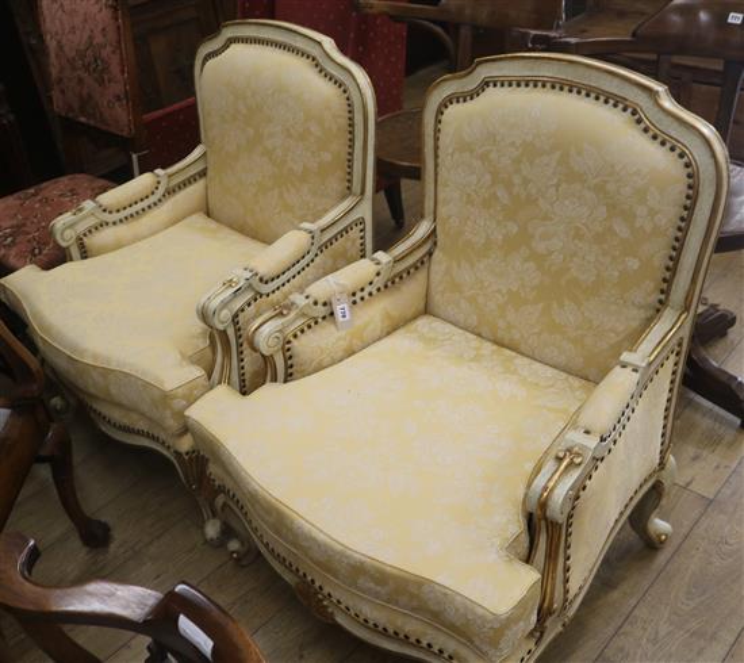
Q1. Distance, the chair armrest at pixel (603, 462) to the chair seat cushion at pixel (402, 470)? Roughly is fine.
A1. 32 cm

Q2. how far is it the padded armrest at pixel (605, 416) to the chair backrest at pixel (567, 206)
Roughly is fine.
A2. 40 cm

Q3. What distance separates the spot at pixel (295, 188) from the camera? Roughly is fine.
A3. 246 cm

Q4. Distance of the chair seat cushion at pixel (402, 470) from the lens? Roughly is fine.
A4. 193 cm

